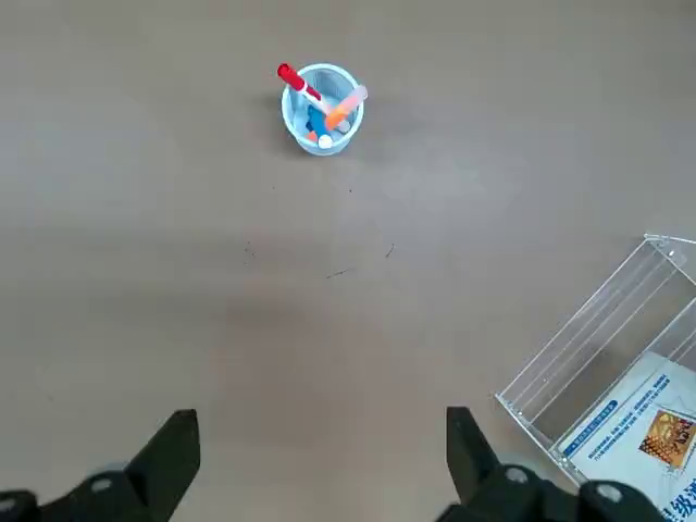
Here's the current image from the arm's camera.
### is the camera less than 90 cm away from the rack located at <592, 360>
Yes.

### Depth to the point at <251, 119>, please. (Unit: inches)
22.0 in.

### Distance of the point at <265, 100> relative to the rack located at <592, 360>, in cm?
58.6 cm.

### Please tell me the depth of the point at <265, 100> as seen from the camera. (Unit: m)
0.556 m.

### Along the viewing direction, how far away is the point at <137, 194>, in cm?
56.6 cm.

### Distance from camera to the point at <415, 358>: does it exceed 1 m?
No.

